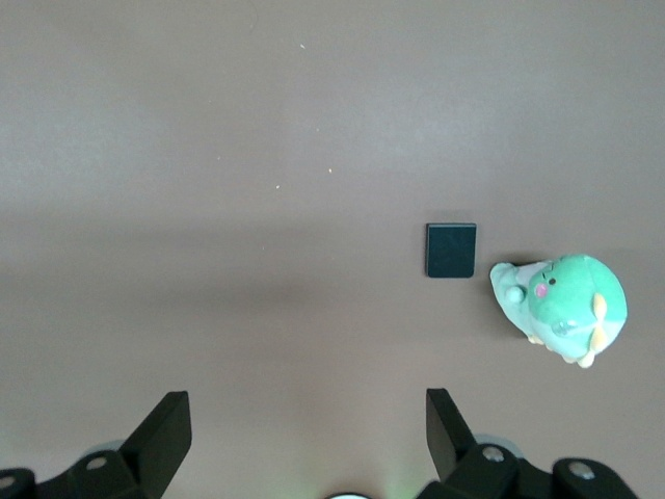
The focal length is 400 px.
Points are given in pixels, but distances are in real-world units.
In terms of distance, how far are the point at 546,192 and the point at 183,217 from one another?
55.7 centimetres

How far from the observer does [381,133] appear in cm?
59.2

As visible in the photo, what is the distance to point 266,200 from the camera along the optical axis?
620 millimetres

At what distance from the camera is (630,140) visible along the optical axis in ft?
1.90

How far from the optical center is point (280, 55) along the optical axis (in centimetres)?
57.6

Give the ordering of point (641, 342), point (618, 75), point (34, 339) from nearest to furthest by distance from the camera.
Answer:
point (618, 75)
point (641, 342)
point (34, 339)

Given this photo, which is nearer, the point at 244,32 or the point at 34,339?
the point at 244,32

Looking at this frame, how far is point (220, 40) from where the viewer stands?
575 millimetres

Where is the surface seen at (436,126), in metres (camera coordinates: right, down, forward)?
(0.149, -0.183, 0.587)

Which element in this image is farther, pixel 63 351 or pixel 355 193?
pixel 63 351

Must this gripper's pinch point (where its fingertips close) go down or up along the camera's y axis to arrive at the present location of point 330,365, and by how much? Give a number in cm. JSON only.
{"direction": "down", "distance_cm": 13.1}

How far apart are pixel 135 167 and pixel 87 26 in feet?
0.68

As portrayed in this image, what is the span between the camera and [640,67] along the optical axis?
55.8 centimetres

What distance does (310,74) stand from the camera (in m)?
0.58

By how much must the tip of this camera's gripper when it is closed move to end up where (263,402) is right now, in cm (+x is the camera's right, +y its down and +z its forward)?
(-11.3, 20.2, 52.9)

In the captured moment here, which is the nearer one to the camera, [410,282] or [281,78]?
[281,78]

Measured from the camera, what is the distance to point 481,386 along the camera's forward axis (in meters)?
0.67

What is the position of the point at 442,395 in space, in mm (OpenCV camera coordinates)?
(38, 51, 141)

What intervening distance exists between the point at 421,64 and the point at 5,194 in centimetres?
67.4

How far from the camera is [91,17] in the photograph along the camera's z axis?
22.72 inches

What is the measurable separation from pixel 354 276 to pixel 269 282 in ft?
0.45

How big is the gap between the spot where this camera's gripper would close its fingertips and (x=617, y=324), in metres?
0.44

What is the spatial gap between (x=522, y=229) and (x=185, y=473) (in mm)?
723

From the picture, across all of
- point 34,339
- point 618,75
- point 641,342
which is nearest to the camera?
point 618,75

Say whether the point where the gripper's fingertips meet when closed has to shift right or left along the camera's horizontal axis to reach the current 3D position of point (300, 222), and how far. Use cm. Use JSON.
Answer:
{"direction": "left", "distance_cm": 4.2}

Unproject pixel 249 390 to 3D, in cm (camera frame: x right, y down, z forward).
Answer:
(-14.6, 23.9, 68.9)

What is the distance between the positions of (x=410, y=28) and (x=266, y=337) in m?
0.52
